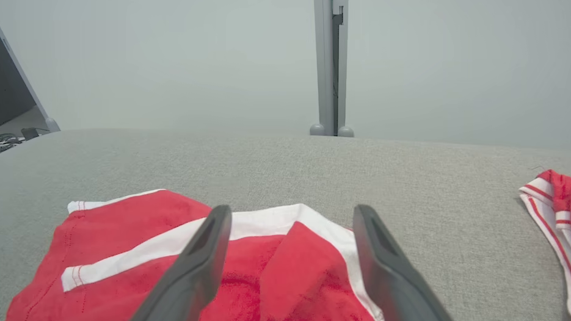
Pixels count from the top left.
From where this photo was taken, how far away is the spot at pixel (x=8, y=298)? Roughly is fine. 9 inches
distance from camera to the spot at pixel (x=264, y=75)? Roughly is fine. 31 inches
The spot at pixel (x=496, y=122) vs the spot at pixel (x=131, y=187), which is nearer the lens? The spot at pixel (x=131, y=187)
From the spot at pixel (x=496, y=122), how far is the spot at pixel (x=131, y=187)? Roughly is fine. 28 inches
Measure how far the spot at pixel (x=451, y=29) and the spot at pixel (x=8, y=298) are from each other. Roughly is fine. 30 inches
